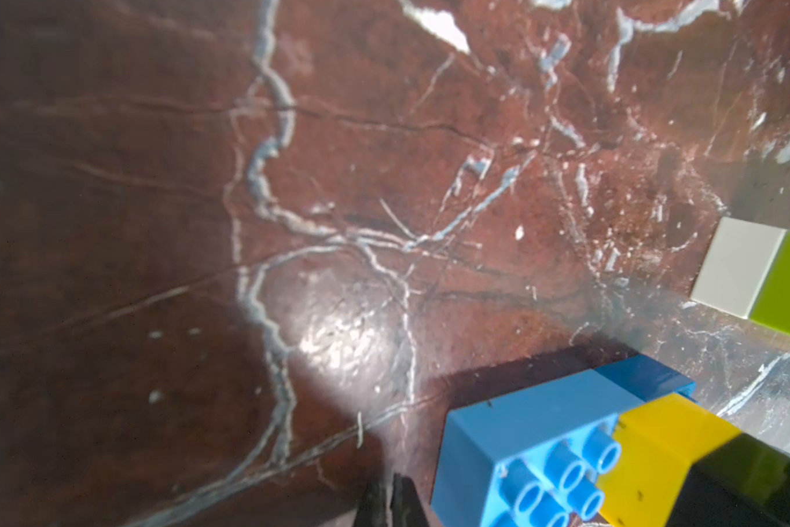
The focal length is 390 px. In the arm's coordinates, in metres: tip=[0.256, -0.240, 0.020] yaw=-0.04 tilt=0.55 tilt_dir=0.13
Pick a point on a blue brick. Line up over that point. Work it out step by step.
Blue brick: at (526, 452)
Spot straight below the gripper: (378, 479)
Offset right in the image ≈ 0.030 m
Offset up in the image ≈ 0.010 m
Image right, in the arm's axes = (cos(yaw), sin(yaw)) = (cos(-0.04), sin(-0.04)) = (0.999, -0.040)
Image up, in the arm's axes = (-sin(yaw), cos(yaw)) = (0.040, 0.999)
Move = offset right * image right + offset up * image up = 0.030 * (0.999, -0.040) + 0.010 * (0.040, 0.999) = (0.030, 0.009) m
Target = tip + move = (0.256, -0.240) + (0.030, 0.009) = (0.286, -0.231) m
Length of the move = sqrt(0.030^2 + 0.009^2) = 0.031 m
Lined up already (within 0.02 m)? 0.031 >= 0.02, so no
